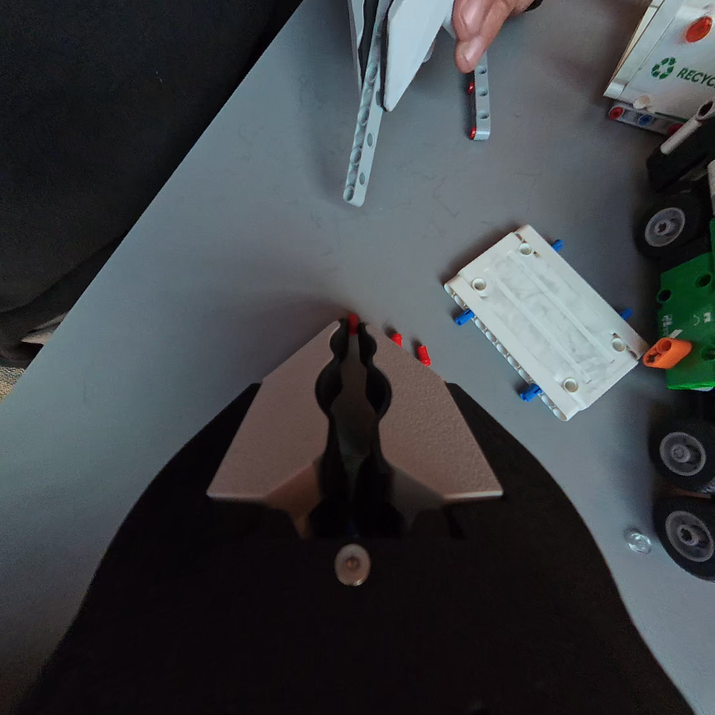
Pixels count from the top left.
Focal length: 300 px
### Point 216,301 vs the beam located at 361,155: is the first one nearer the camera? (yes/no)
no

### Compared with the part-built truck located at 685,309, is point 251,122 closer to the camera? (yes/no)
no

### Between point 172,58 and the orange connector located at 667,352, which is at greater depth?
point 172,58

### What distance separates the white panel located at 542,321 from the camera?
0.148 m

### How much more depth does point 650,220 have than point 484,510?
0.094 m

